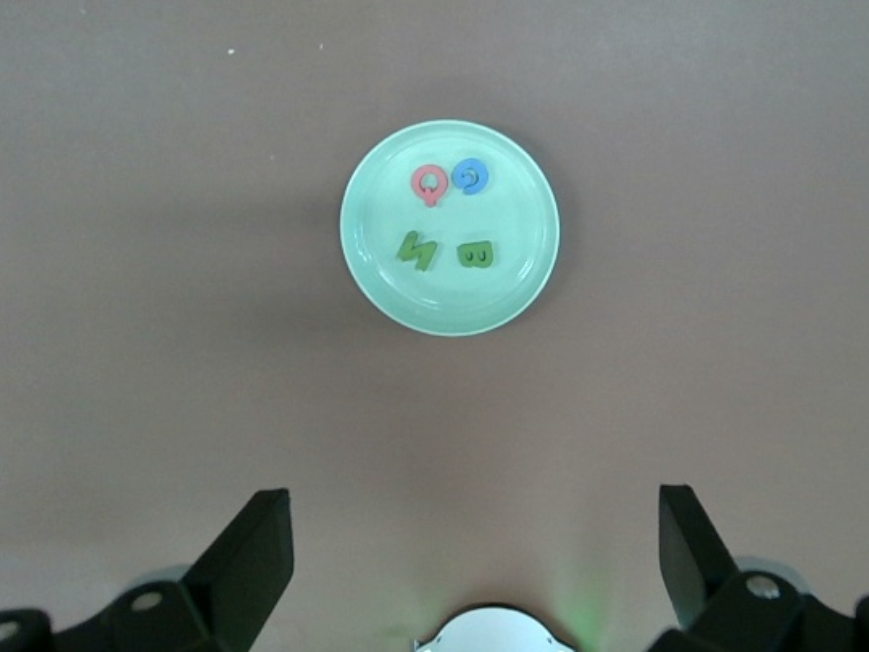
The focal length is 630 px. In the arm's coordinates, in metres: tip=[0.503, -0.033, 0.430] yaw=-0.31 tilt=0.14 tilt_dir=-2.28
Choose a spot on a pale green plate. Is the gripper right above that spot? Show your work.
Pale green plate: pixel (489, 267)
Where the gripper would land: (524, 222)
Offset right in the picture ≈ -0.034 m
Offset up in the picture ≈ -0.042 m
Picture right, in the arm's axes = (cos(yaw), sin(yaw)) = (cos(-0.31), sin(-0.31)) = (0.952, -0.305)
Picture up, in the arm's axes = (-sin(yaw), cos(yaw)) = (0.305, 0.952)
Move = offset right * picture right + offset up * picture up = -0.034 * (0.952, -0.305) + (-0.042) * (0.305, 0.952) = (-0.045, -0.030) m
Target = tip + move = (0.503, -0.033) + (-0.045, -0.030) = (0.458, -0.063) m
Distance to move = sqrt((-0.045)^2 + (-0.030)^2) = 0.054 m
Lined up (within 0.02 m)? 0.054 >= 0.02, so no
